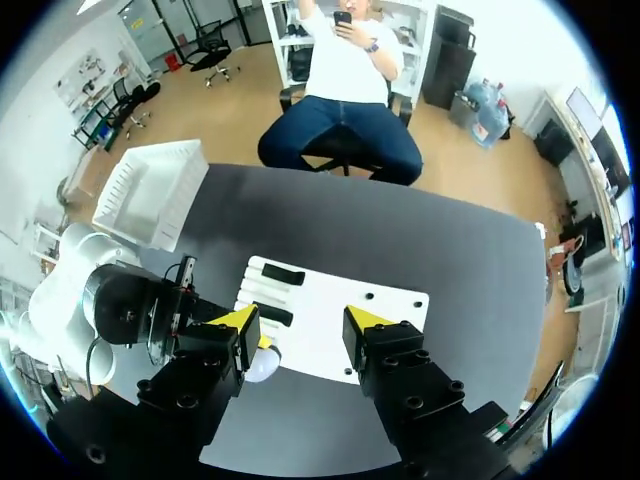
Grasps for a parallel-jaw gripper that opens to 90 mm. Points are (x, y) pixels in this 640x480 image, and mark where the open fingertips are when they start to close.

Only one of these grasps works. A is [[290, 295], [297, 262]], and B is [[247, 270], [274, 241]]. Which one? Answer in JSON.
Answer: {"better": "A", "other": "misses"}

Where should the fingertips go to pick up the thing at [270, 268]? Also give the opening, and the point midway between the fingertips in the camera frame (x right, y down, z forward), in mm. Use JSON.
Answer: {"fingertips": [[281, 289], [289, 263]], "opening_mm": 41, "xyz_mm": [-35, 66, 318]}

